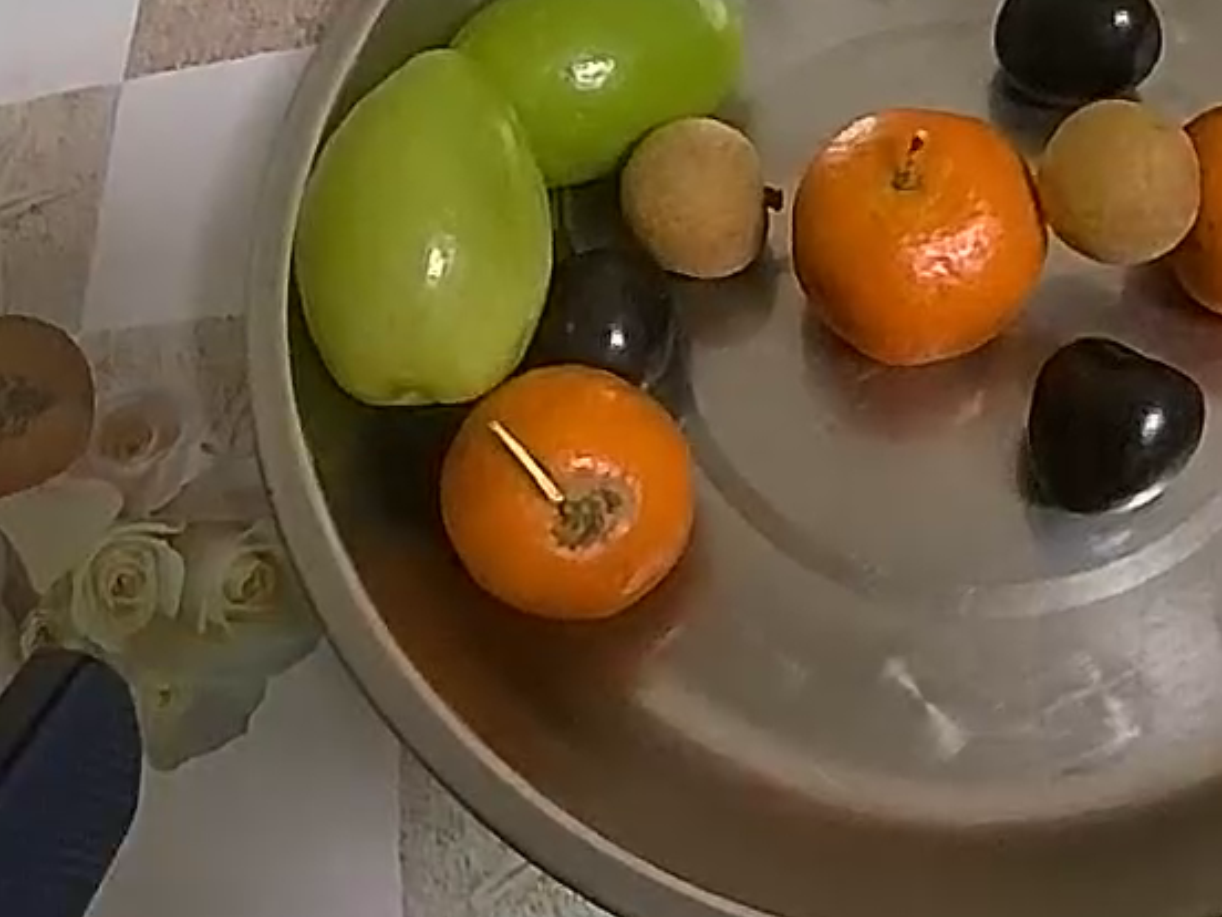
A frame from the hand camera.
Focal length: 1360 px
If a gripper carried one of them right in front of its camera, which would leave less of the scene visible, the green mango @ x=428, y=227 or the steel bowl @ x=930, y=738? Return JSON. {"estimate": "the steel bowl"}
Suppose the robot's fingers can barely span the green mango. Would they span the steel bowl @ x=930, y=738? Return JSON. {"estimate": "no"}
